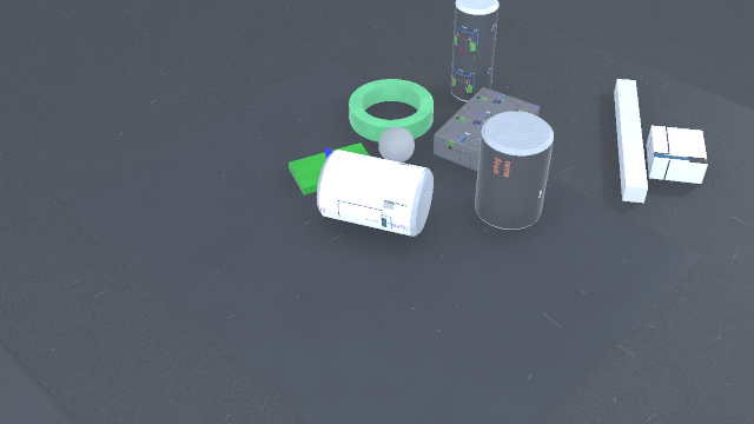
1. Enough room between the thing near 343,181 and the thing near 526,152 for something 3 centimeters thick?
Yes.
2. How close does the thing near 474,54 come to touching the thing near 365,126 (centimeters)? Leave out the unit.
4
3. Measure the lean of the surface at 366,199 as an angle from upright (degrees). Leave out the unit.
28
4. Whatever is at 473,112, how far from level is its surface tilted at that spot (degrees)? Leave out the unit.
0
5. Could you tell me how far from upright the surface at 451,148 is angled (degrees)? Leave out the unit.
1
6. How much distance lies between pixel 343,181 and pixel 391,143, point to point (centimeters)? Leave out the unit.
12
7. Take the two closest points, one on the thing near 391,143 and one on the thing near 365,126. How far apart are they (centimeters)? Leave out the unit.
1
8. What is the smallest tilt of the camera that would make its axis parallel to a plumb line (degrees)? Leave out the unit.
48
